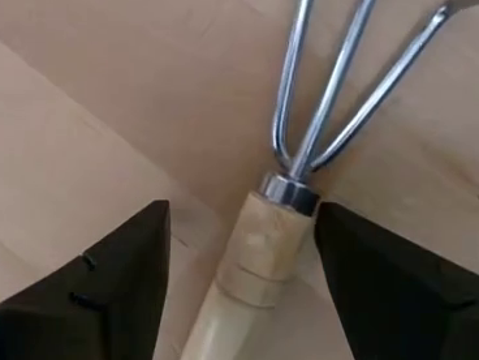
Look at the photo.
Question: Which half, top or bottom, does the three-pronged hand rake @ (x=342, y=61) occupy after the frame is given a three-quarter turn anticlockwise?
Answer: bottom

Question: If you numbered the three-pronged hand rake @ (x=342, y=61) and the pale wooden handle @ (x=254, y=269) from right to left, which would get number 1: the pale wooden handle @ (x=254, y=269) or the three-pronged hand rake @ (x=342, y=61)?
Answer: the three-pronged hand rake

